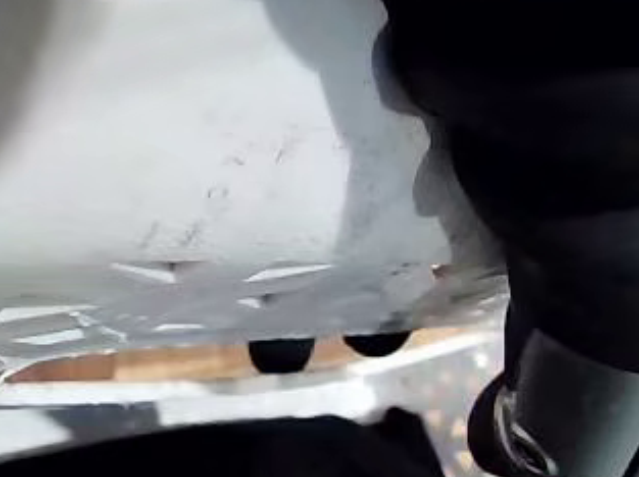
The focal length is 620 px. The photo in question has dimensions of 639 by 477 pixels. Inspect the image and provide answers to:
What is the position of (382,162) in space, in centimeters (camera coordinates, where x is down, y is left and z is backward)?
(-0.8, -0.7, -6.9)

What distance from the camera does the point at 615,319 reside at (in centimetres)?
6.8

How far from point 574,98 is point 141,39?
0.037 meters

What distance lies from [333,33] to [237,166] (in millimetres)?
16

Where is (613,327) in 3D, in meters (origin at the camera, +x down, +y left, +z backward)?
(0.010, -0.031, -0.069)

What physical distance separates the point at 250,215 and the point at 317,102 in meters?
0.013

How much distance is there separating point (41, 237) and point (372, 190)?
3.5cm

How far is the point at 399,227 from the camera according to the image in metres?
0.074

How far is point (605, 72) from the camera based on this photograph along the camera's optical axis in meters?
0.052

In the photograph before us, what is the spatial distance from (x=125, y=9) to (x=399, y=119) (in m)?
0.030

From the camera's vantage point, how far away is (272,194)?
63 millimetres

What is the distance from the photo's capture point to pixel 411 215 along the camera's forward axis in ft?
0.242

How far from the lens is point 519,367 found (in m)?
0.087

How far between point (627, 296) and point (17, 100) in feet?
0.198

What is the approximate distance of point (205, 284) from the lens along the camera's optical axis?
2.79 inches

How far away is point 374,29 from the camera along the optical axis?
0.061 metres

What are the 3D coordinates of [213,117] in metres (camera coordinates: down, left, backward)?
(-0.011, 0.010, -0.058)

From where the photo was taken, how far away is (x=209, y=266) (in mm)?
66
